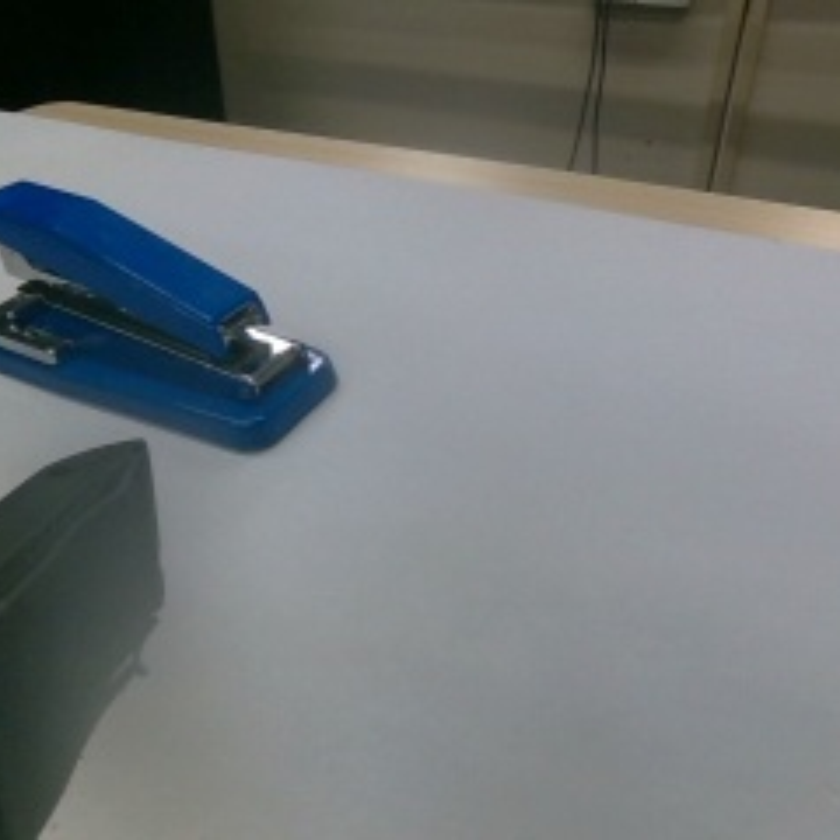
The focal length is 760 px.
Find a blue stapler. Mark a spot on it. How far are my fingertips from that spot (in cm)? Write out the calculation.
Where the fingertips would meet: at (496, 463), depth ≈ 11.2 cm
Blue stapler: at (131, 327), depth ≈ 25.5 cm
Forward = object depth - fingertip depth = 25.5 - 11.2 = 14.3 cm
Right of the fingertips ≈ -11.1 cm
Down from the fingertips ≈ -3.7 cm
Distance = √(forward² + right² + down²) = √(14.3² + (-11.1)² + (-3.7)²) = 18.5 cm
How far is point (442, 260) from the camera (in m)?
0.34
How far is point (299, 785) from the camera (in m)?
0.15
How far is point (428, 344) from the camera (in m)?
0.28
